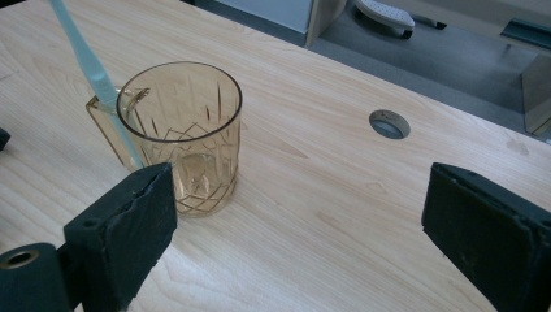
Prompt: Point to the pale blue toothbrush, then give the depth in millimeters. Return JSON.
Response: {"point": [98, 78], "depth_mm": 181}

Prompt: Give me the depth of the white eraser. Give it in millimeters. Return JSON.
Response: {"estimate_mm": null}

Prompt: the depth at the spot at pixel (507, 183), in millimeters? Return JSON.
Response: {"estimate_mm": 297}

